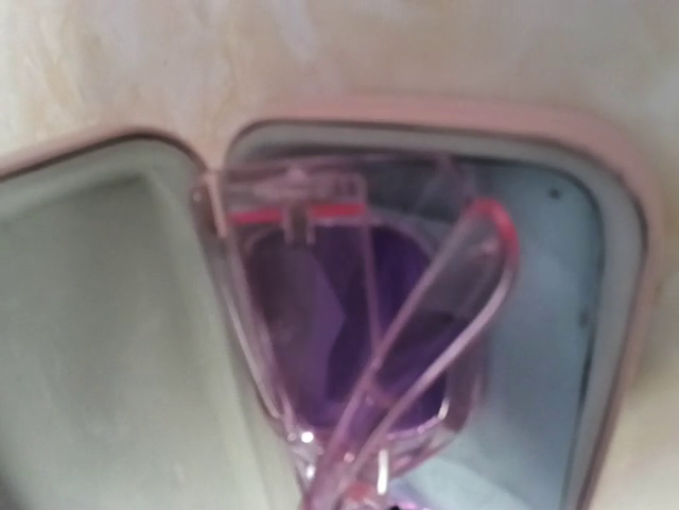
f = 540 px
At what distance from the camera does point (412, 156) appear?

About 8.0cm from the camera.

What depth does the camera see point (651, 242) at?

Approximately 6.9cm.

What is the true 3D distance from point (576, 224) to point (47, 300)?

Approximately 8.3cm.

